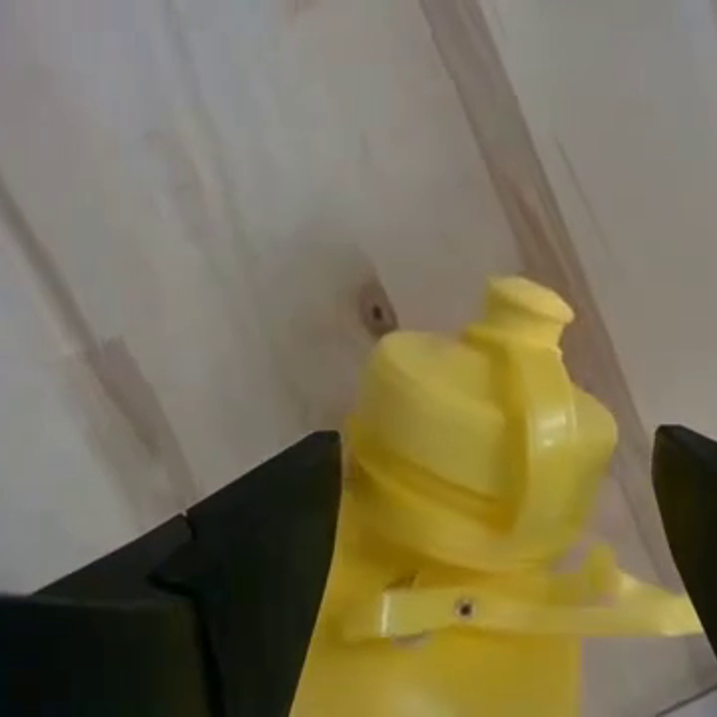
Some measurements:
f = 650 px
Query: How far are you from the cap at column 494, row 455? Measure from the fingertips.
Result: Around 0.009m, I'd say.
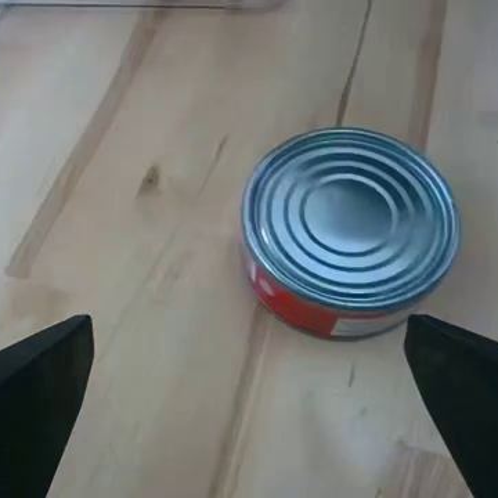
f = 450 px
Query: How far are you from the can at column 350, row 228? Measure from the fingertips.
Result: Around 0.081m, I'd say.
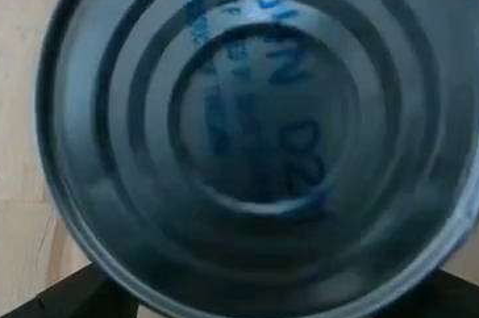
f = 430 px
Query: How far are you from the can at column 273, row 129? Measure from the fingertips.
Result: Around 0.043m, I'd say.
